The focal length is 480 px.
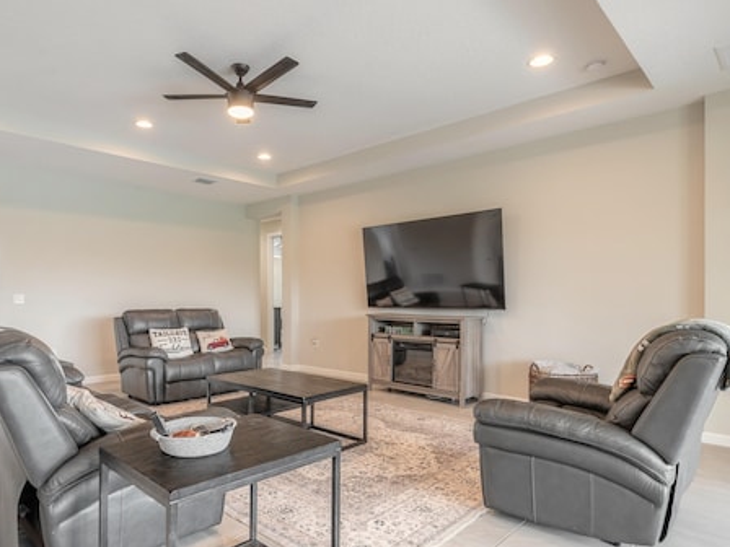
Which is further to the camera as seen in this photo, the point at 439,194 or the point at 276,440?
the point at 439,194

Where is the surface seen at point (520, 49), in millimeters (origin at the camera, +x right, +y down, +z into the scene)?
(1020, -1499, 3416)

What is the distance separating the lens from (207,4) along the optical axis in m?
2.71

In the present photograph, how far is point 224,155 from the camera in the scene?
219 inches

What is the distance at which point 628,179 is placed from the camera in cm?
440

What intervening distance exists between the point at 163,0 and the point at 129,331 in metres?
3.71

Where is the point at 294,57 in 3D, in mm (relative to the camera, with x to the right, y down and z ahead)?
(-514, -1503, 3361)

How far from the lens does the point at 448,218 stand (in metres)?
5.29

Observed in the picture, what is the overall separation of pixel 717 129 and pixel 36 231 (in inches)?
262

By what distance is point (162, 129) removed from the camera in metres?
4.61

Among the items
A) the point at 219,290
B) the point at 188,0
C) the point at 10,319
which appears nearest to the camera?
the point at 188,0

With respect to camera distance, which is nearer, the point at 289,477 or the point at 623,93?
the point at 289,477

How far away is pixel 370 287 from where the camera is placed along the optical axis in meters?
5.98

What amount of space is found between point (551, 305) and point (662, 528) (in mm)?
2789

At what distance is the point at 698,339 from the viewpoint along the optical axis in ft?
6.99

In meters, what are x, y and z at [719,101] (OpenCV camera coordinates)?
(2.56, -1.25, 3.87)

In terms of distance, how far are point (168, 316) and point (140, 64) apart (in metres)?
3.11

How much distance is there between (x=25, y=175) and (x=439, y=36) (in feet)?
16.0

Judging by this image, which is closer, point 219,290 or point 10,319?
point 10,319

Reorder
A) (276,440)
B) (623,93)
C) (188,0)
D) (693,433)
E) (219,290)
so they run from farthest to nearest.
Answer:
(219,290)
(623,93)
(188,0)
(693,433)
(276,440)

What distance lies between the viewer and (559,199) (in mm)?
4772

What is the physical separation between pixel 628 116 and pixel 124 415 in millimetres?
4458

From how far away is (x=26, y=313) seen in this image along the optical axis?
5167mm
